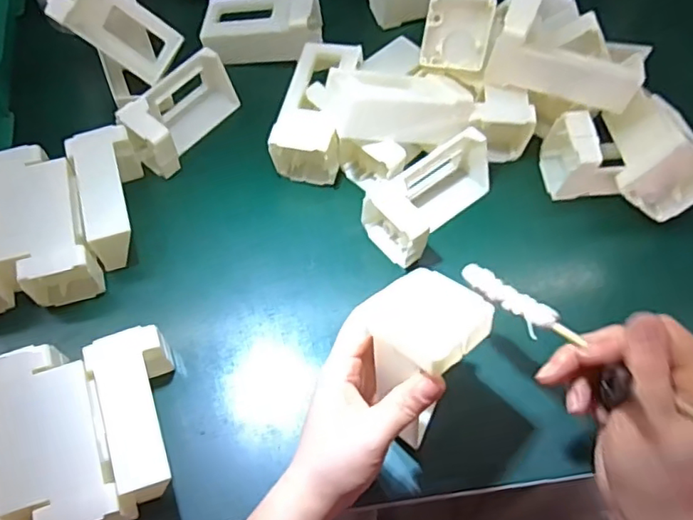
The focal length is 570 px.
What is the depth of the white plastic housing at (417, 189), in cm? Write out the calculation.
Edge pixels: (372, 242), (484, 135)
Physical size ≈ 12.5 cm
Size in the image = √((484 - 372)² + (242 - 135)²) = 155 px
Distance = focal length · physical size / size in the image = 570 · 12.5 / 155 = 46.0 cm
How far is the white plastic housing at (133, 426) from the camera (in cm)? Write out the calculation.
Edge pixels: (118, 332), (160, 497)
Physical size ≈ 12.0 cm
Size in the image = √((160 - 118)² + (497 - 332)²) = 170 px
Distance = focal length · physical size / size in the image = 570 · 12.0 / 170 = 40.2 cm
